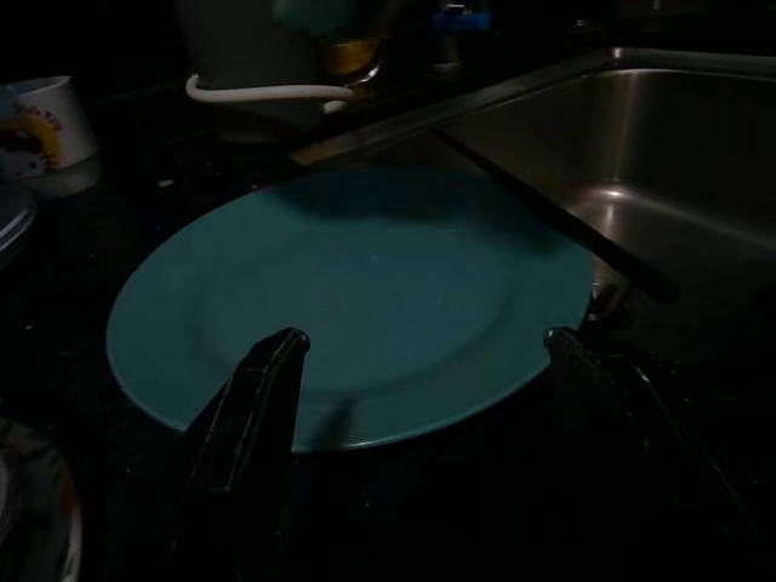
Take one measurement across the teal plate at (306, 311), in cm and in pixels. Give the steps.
Actual size ≈ 20.1 cm
Endpoints: (110, 324), (588, 293)
Apparent size = √((588 − 110)² + (324 − 293)²) = 479 px
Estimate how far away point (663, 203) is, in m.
0.648
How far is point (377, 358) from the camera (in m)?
0.200
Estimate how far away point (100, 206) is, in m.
0.371
